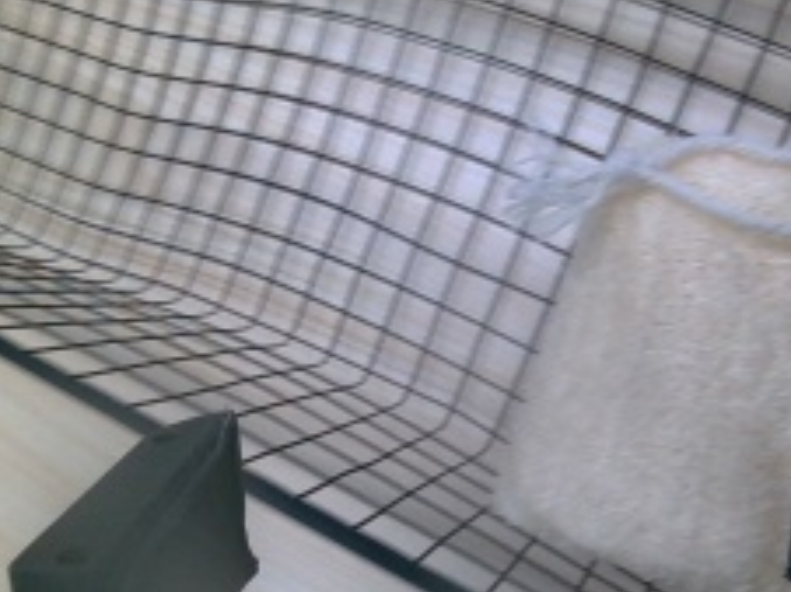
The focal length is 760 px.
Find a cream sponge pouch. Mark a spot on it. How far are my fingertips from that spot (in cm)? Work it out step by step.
Where the fingertips would meet: at (510, 453), depth ≈ 11.2 cm
Cream sponge pouch: at (701, 387), depth ≈ 12.4 cm
Ahead = object depth - fingertip depth = 12.4 - 11.2 = 1.2 cm
Right of the fingertips ≈ 3.2 cm
Down from the fingertips ≈ -1.0 cm
Distance = sqrt(ahead^2 + right^2 + down^2) = sqrt(1.2^2 + 3.2^2 + (-1.0)^2) = 3.6 cm
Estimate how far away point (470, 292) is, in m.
0.203
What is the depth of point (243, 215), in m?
0.227
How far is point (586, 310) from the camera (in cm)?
13.8
